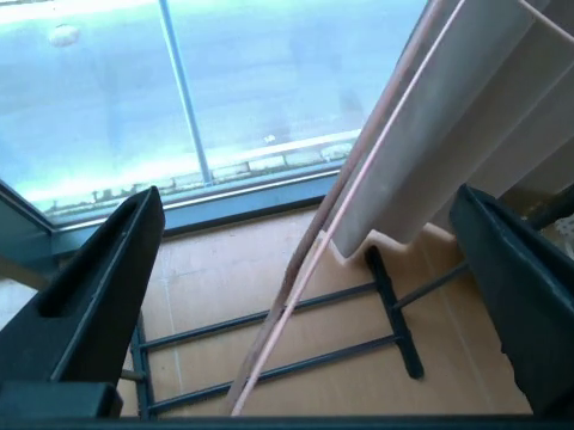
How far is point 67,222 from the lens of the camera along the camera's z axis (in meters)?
1.217

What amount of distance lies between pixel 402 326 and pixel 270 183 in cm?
61.7

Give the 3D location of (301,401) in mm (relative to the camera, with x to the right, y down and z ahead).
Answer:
(40, 516, 1074)

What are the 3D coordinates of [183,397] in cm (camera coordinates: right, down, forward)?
(-28.1, 49.4, 104.8)

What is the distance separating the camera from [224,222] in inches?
50.93

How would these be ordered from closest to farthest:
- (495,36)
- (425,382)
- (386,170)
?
(495,36) → (386,170) → (425,382)

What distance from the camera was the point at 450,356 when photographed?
3.804 feet

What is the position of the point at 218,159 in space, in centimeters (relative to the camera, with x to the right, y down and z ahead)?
(-21.3, -17.2, 120.3)

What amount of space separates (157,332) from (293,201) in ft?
1.906

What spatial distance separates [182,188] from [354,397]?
825 millimetres

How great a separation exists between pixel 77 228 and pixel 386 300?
0.996 meters

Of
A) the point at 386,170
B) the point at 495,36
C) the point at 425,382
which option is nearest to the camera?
the point at 495,36

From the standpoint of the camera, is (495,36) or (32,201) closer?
(495,36)

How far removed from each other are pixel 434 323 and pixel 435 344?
64 millimetres

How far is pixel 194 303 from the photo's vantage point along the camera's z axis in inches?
46.24

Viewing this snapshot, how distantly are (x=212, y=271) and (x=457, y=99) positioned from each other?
0.866 m

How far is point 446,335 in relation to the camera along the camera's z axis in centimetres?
118.8

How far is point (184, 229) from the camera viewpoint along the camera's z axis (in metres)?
1.262

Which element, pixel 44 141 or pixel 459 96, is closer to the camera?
pixel 459 96

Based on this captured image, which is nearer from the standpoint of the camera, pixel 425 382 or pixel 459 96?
pixel 459 96

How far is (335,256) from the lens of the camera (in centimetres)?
127.5

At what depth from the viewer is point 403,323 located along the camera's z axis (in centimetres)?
117.9

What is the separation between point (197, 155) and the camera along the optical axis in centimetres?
116.4
